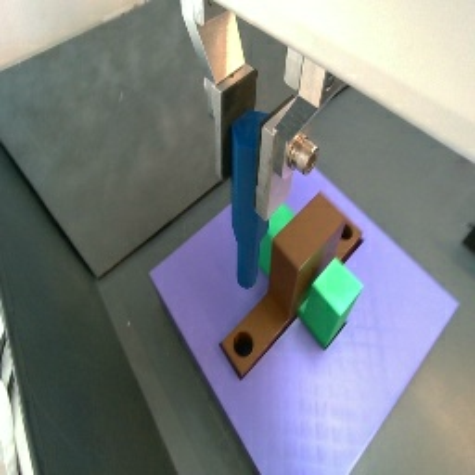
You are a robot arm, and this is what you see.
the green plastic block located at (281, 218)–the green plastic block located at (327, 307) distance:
3.0 in
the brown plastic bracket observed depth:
9.4 in
